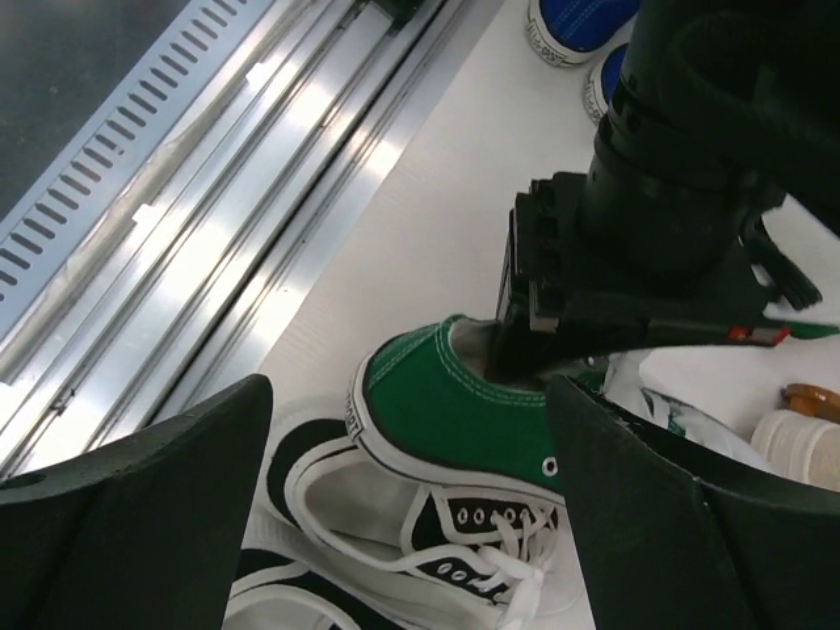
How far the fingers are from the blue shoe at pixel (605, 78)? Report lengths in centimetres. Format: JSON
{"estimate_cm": 36.0}

